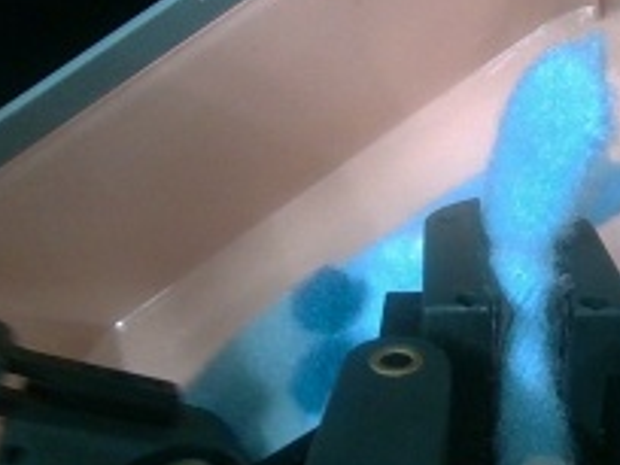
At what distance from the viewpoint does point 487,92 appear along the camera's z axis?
0.233 m

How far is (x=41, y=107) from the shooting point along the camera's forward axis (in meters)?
0.195

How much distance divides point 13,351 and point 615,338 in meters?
0.084

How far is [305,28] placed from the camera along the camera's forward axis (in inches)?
8.05

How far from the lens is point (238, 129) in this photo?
220mm

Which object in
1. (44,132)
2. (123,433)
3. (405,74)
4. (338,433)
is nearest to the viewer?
(338,433)

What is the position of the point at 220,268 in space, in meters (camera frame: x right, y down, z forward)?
(-0.031, 0.013, 0.249)

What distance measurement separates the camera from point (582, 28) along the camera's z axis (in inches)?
8.96

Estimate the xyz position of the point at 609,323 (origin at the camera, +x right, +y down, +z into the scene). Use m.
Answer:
(0.034, 0.010, 0.070)

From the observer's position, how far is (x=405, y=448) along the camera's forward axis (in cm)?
5.8

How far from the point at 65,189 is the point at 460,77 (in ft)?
0.449

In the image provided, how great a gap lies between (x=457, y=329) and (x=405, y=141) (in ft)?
0.560

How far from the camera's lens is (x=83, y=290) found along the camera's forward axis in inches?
9.44

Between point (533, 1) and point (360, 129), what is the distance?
78 millimetres

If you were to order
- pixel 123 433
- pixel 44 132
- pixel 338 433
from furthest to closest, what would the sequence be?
pixel 44 132 → pixel 123 433 → pixel 338 433

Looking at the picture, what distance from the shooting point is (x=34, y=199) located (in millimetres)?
210

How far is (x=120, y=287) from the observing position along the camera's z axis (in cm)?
24.5

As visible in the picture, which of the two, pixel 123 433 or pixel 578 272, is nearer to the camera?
pixel 578 272

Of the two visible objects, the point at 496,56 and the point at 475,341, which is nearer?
the point at 475,341

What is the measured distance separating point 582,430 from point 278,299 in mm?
164

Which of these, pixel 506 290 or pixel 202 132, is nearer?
pixel 506 290

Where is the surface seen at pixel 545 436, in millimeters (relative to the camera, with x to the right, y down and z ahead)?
(27, 24, 73)

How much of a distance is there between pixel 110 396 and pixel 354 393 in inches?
2.11
